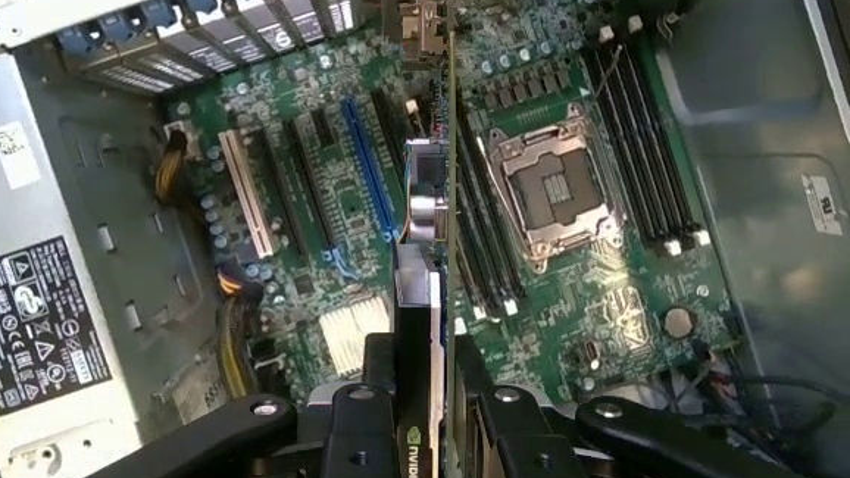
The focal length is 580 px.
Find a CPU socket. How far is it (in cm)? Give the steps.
Position in the image: (544, 174)
Edge pixels: (532, 131), (570, 247)
Size in the image = √((570 - 532)² + (247 - 131)²) = 122 px
Actual size ≈ 8.2 cm
Distance = focal length × actual size / size in the image = 580 × 8.2 / 122 = 39.0 cm
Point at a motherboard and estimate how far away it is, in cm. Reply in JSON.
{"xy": [587, 278], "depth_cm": 39.2}
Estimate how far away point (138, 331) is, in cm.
27.2
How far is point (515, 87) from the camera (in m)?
0.381
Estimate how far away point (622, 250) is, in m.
0.391
